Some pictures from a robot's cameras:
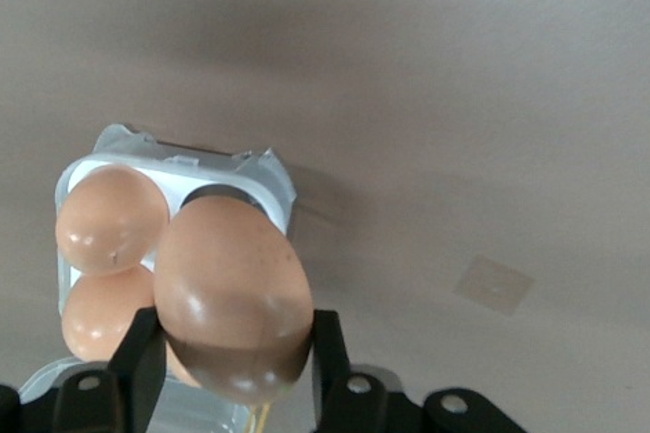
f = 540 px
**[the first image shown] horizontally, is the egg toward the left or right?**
Left

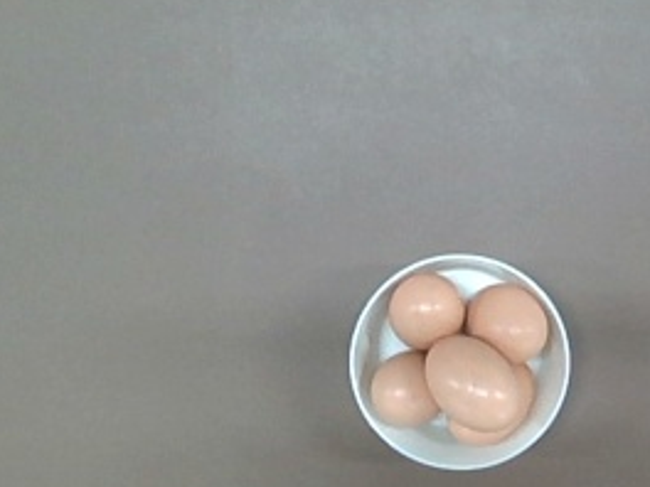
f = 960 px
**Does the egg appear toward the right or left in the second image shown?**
Right

